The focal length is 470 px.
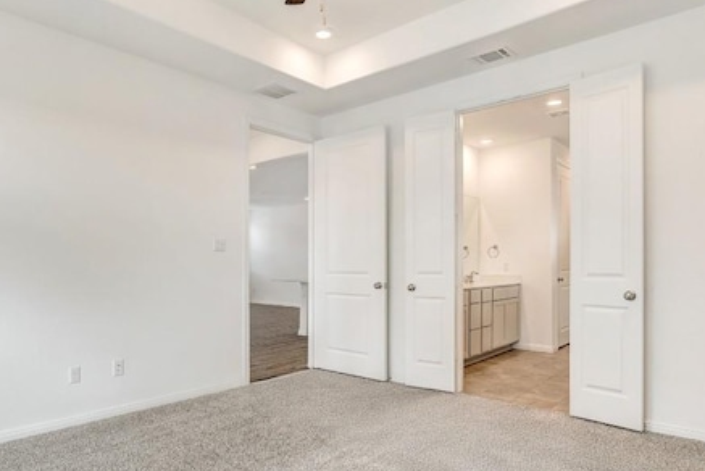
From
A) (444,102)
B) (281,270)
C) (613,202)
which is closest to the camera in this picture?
(613,202)

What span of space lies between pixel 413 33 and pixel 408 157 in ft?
3.32

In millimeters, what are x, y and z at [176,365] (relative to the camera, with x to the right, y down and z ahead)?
(-1409, 1040, 3578)

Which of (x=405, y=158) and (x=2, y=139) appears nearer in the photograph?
(x=2, y=139)

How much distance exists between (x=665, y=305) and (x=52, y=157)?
13.4 feet

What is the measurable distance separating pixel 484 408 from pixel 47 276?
3.20m

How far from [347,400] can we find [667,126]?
9.40ft

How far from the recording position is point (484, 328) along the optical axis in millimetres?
5312

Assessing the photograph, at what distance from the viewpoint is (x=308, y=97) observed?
14.6 feet

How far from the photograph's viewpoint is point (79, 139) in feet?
10.2

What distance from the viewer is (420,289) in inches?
163

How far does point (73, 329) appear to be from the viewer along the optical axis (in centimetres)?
300

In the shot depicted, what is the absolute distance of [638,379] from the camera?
10.2 ft

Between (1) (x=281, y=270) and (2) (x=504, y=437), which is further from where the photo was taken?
(1) (x=281, y=270)

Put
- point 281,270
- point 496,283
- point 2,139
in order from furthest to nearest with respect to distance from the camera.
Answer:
point 281,270 > point 496,283 > point 2,139

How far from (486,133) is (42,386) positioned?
5259 mm

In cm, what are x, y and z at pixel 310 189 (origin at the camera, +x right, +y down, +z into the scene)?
(-46, -47, 497)

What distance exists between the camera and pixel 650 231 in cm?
321

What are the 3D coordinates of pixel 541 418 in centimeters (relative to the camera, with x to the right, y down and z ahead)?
(131, 129, 330)

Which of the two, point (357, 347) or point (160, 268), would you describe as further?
point (357, 347)

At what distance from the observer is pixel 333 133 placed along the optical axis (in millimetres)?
4952

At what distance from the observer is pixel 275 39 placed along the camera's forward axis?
3815 mm

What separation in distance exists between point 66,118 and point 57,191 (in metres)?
0.50
